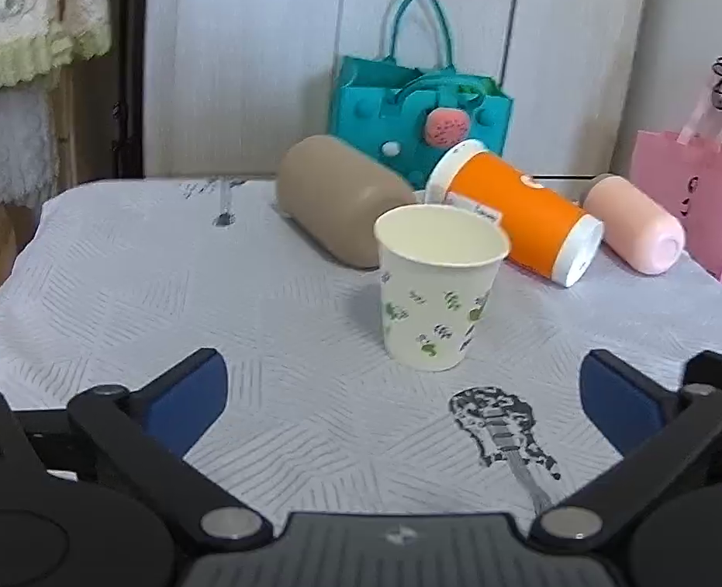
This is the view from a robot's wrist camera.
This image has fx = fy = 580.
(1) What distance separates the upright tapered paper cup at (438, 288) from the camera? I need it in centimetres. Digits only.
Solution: 30.0
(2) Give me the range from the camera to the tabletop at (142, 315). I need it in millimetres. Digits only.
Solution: 347
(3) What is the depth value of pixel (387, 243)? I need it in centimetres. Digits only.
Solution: 32.2
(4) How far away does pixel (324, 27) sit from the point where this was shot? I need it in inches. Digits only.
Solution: 37.8
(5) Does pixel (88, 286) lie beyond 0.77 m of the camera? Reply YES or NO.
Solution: NO.
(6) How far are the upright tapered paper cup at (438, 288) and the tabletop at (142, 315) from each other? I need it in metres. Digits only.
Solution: 0.185
